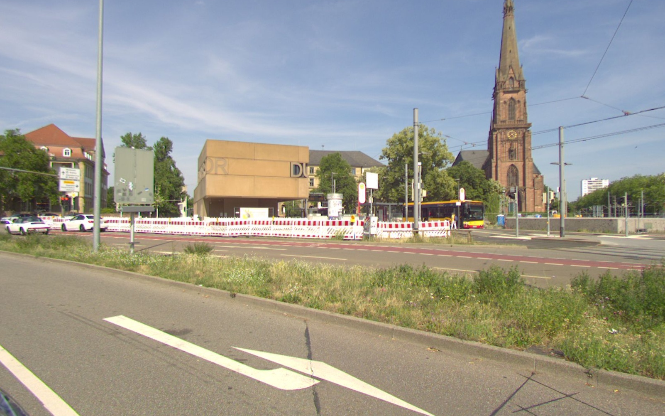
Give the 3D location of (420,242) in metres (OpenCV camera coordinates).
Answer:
(4.46, 1.69, 21.04)

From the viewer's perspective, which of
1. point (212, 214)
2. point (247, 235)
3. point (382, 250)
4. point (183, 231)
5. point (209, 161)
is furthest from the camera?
point (212, 214)

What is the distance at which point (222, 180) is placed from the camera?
3551 centimetres

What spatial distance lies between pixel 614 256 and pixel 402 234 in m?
9.11

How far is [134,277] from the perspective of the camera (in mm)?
8937

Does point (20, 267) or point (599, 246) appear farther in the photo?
point (599, 246)

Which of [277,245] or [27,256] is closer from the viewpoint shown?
[27,256]

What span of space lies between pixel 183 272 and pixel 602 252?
1632 centimetres

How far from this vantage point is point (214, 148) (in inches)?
1392

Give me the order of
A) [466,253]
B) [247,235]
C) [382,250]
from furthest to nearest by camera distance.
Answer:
[247,235]
[382,250]
[466,253]

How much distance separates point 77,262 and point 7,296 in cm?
412

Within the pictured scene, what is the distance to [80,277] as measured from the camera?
972 cm

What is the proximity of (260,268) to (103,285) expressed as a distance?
3195mm

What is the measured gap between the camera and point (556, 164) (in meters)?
26.9

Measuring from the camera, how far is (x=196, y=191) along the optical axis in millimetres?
46584

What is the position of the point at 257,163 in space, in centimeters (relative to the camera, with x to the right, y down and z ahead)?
(-661, -379, 3664)

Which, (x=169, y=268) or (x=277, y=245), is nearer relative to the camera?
(x=169, y=268)

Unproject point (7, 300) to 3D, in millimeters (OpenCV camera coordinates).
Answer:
(-5538, 1531, 7160)

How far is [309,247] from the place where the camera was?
745 inches

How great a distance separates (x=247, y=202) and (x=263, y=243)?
18.6 m

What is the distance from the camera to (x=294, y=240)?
74.8ft

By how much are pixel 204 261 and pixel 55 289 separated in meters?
3.77

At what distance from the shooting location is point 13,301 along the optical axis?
7060 mm
